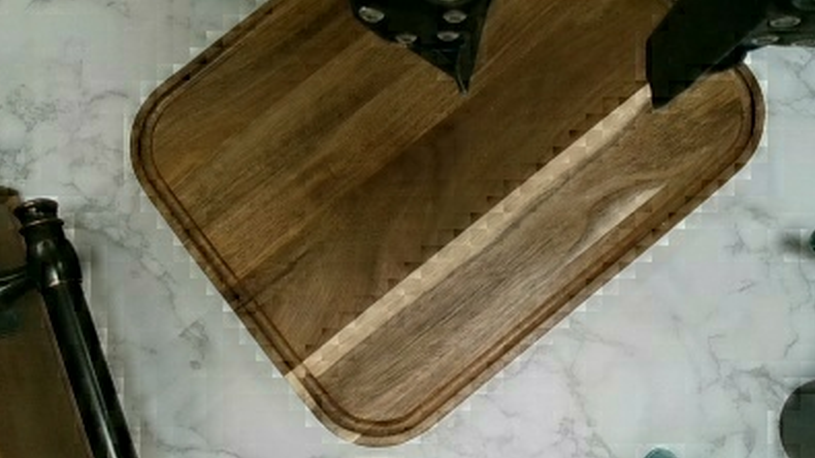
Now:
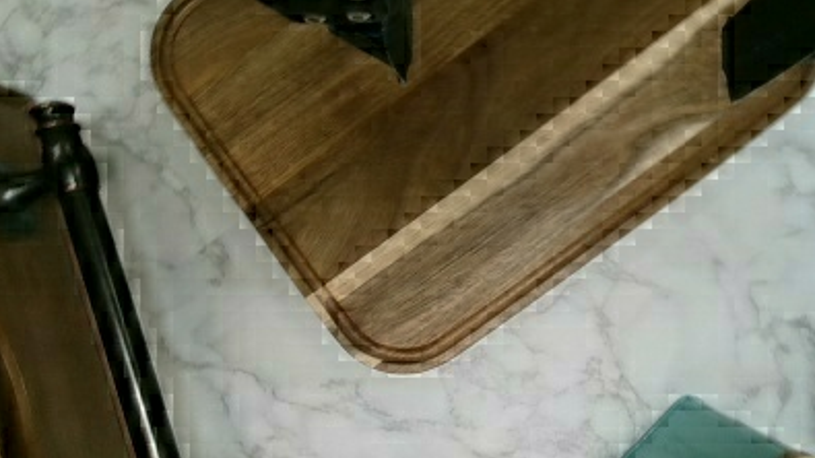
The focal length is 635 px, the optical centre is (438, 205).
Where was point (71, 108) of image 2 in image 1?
[54, 206]
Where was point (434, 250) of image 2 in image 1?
[406, 322]
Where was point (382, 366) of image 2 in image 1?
[362, 440]
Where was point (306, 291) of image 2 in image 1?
[285, 370]
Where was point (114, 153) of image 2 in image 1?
[96, 242]
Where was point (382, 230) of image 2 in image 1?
[356, 305]
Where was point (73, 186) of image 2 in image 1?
[56, 282]
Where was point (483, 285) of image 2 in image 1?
[457, 353]
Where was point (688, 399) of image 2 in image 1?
[656, 452]
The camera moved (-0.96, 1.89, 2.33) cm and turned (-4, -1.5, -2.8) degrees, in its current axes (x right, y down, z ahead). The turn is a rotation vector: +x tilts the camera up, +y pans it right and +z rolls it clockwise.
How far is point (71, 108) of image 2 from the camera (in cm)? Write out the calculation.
Same point in image 1: (54, 206)
Lens distortion: small
Without the rotation = (54, 206) rotated by (4, 1.5, 2.8) degrees = (77, 144)
Parallax in y = 144 − 108 = 36 px
Pixels from centre = 144 − 205 = -61 px
Depth = (focal length × move down − pixels from centre × move ahead) / parallax = (635 × 1.89 − (-61) × 2.33) / 36 = (1200.15 − (-142.13)) / 36 = 1342.28 / 36 = 37.3 cm
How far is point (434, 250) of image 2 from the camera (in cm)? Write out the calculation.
Same point in image 1: (406, 322)
Lens distortion: small
Without the rotation = (406, 322) rotated by (4, 1.5, 2.8) degrees = (418, 275)
Parallax in y = 275 − 250 = 25 px
Pixels from centre = 275 − 205 = 70 px
Depth = (focal length × move down − pixels from centre × move ahead) / parallax = (635 × 1.89 − 70 × 2.33) / 25 = (1200.15 − 163.1) / 25 = 1037.05 / 25 = 41.5 cm
